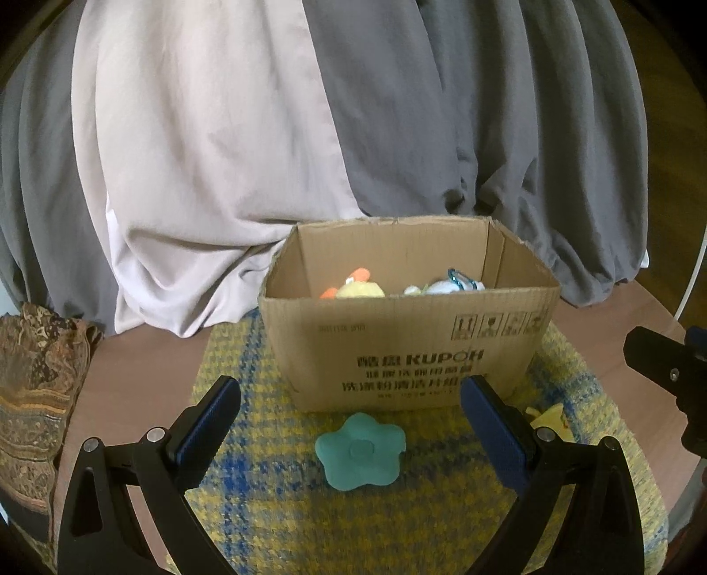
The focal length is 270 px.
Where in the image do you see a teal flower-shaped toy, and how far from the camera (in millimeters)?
(360,449), 210 millimeters

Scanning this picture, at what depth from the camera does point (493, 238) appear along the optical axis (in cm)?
27.8

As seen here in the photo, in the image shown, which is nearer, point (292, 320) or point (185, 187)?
point (292, 320)

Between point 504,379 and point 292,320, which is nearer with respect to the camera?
point 292,320

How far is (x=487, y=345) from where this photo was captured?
0.195 m

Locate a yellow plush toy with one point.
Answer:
[359, 290]

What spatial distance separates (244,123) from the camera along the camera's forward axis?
0.961 ft

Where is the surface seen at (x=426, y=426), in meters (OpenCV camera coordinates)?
(0.076, 0.126, 0.244)

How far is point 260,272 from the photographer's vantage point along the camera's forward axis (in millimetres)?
451

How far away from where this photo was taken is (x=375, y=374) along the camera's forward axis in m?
0.220

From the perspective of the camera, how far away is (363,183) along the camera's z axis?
44.7 centimetres

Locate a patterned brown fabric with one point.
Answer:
(36, 389)

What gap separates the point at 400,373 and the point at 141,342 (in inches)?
18.17

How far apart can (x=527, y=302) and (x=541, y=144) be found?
17.53 inches

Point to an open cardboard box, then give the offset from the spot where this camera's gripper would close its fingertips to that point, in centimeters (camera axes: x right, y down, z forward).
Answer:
(407, 350), offset (4.3, 0.3, 6.9)

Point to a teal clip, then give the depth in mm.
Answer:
[454, 278], 262 mm

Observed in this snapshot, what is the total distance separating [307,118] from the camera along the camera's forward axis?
366 mm

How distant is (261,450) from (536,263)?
12.51 inches

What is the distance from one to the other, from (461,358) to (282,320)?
143 mm

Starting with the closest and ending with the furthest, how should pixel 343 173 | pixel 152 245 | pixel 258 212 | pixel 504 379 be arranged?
pixel 504 379, pixel 152 245, pixel 258 212, pixel 343 173

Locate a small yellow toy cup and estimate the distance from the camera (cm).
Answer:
[550, 420], 18.6 cm

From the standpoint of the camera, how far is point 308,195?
0.399 m

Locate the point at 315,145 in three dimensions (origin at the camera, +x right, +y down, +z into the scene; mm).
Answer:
(-57, -256, 397)
